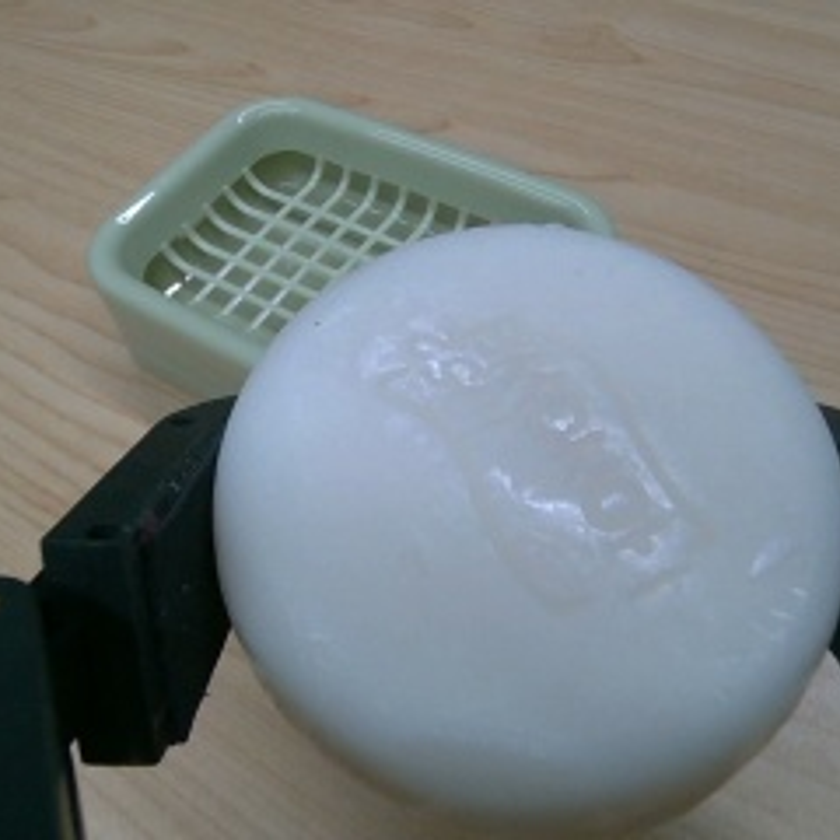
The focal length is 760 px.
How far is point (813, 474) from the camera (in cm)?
7.4
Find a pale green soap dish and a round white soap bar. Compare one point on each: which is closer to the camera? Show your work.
Pale green soap dish: at (306, 187), depth: about 22.6 cm
Round white soap bar: at (533, 519), depth: about 7.0 cm
Compare the depths: 7.0 < 22.6
Closer: round white soap bar
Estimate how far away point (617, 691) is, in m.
0.064
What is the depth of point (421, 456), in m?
0.073
